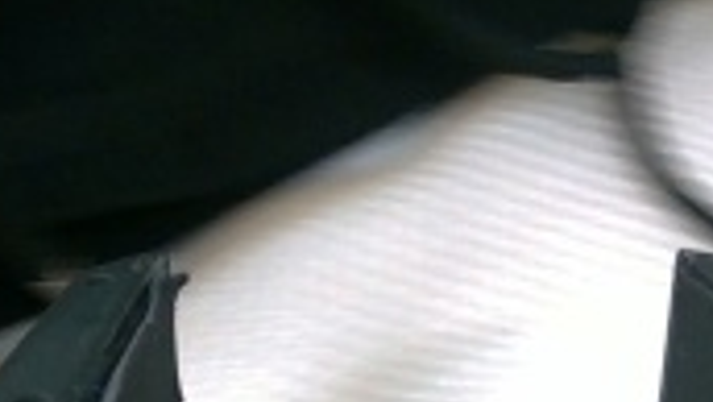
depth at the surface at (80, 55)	16.0 centimeters
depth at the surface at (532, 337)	16.5 centimeters
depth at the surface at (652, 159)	18.0 centimeters
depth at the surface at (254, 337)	16.3 centimeters
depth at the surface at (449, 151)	17.8 centimeters
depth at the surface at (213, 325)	16.4 centimeters
